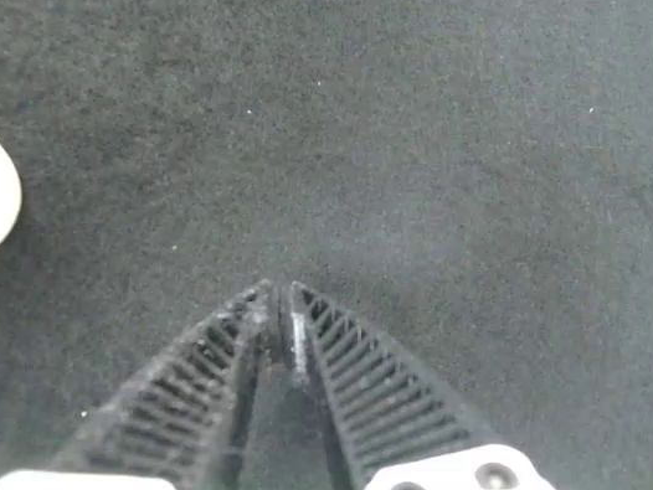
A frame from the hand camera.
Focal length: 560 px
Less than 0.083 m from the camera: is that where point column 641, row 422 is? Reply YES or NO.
NO.
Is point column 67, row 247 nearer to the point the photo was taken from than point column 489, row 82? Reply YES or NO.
YES.
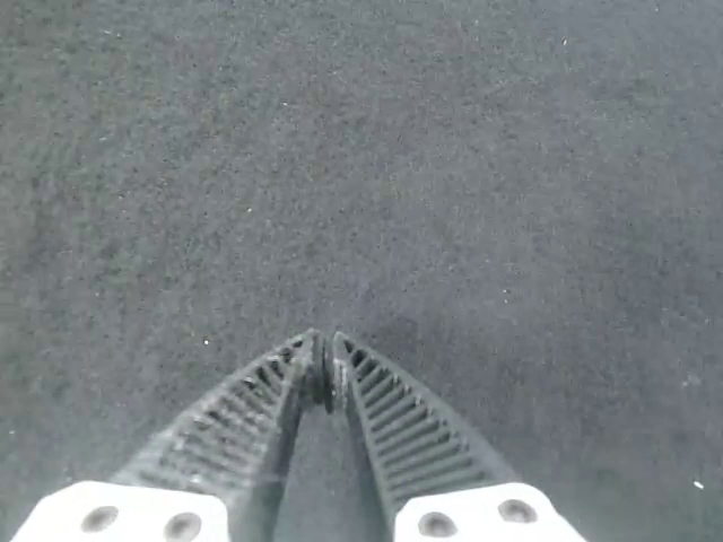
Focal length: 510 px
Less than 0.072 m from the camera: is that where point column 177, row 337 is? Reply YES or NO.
NO.
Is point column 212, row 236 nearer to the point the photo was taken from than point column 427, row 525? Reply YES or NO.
NO.
